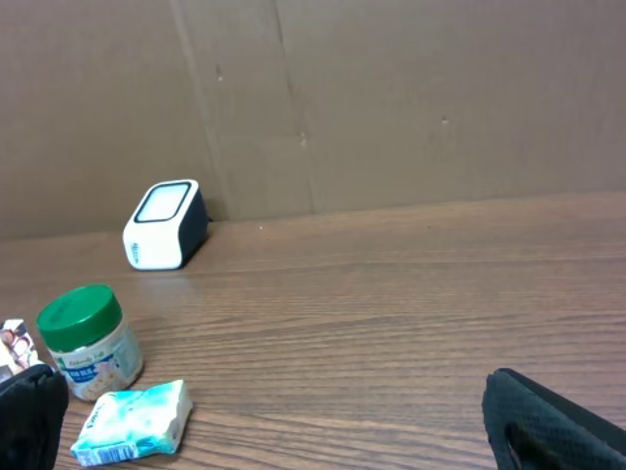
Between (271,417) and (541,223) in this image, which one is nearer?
(271,417)

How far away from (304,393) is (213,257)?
29.3 centimetres

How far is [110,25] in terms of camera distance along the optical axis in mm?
591

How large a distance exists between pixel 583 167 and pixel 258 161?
433 mm

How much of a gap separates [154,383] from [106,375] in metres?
0.043

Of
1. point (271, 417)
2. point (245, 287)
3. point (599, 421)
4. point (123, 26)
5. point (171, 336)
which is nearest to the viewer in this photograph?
point (599, 421)

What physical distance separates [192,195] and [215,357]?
0.273m

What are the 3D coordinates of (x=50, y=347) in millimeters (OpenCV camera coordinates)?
(-219, 94, 337)

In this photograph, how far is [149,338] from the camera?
436 mm

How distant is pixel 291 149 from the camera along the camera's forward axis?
0.620 metres

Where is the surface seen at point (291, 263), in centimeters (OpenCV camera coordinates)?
(-2.8, 3.5, 53.0)

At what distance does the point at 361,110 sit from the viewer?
575 millimetres

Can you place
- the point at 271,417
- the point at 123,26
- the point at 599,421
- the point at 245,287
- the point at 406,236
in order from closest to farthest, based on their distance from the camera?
1. the point at 599,421
2. the point at 271,417
3. the point at 245,287
4. the point at 406,236
5. the point at 123,26

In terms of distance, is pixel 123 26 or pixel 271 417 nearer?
pixel 271 417

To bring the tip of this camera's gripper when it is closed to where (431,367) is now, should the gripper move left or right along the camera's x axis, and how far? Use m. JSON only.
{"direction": "right", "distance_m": 0.099}

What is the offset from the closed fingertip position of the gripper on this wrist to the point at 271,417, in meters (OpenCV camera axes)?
(-0.025, 0.104, 0.226)

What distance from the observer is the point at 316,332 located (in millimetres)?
401

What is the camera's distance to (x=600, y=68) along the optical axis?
50.3cm

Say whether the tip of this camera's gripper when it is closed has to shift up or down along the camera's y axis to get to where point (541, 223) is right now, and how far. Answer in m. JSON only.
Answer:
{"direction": "up", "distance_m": 0.048}

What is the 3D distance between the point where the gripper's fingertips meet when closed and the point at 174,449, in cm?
24.8

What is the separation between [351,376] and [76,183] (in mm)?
641

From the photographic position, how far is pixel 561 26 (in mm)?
491

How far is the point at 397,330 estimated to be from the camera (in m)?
0.385

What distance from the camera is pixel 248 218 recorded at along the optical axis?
0.689 meters

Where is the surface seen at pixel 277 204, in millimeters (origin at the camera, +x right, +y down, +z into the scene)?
(-58, -49, 667)

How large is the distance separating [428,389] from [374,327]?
85 millimetres

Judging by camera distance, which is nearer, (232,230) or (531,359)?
(531,359)
